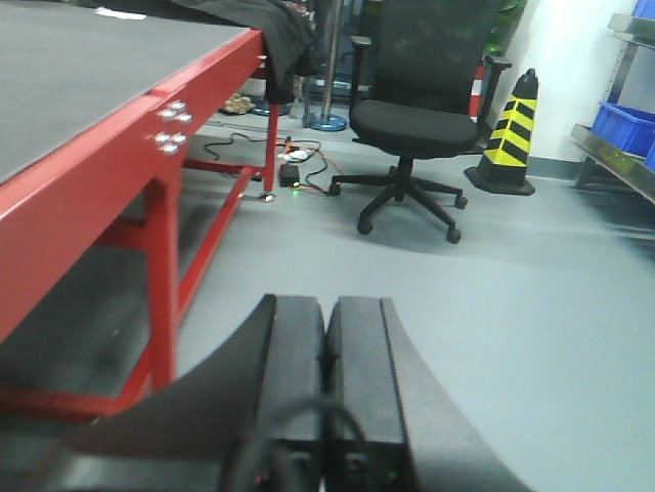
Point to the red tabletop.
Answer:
(92, 92)

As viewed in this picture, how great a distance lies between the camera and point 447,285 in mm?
1788

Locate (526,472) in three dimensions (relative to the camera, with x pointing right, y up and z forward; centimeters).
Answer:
(45.7, -54.8, 111.1)

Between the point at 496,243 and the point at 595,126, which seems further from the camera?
the point at 595,126

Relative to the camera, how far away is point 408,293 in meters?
1.715

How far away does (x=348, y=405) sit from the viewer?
0.291ft

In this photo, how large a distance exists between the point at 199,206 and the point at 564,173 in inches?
82.48

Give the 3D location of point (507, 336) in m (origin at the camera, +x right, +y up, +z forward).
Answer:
(0.578, -0.350, 1.546)

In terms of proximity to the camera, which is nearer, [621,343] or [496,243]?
[621,343]

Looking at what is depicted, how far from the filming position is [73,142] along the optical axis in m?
0.485

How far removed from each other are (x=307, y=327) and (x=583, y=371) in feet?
5.205

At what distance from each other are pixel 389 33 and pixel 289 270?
114.4 centimetres

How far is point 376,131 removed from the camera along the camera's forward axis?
190.9 cm

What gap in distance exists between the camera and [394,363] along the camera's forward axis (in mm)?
94

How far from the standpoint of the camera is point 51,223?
424 millimetres

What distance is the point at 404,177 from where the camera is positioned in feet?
7.328

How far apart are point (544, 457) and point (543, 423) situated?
0.108 metres

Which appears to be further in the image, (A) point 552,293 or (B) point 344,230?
(B) point 344,230
